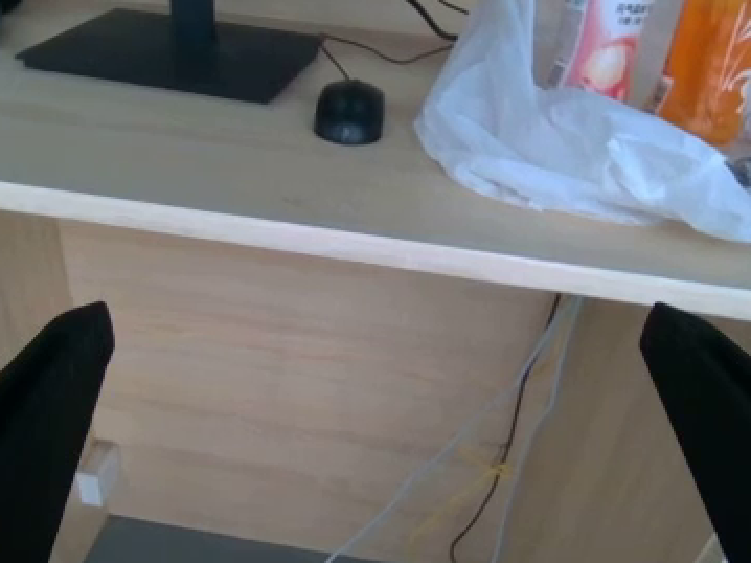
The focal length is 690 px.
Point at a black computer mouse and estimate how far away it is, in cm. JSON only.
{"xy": [348, 118], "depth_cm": 51.0}
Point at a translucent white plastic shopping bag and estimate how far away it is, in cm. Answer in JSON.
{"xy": [553, 149], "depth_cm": 42.7}
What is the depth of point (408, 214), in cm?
42.4
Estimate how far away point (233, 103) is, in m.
0.557
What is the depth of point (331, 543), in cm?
135.4
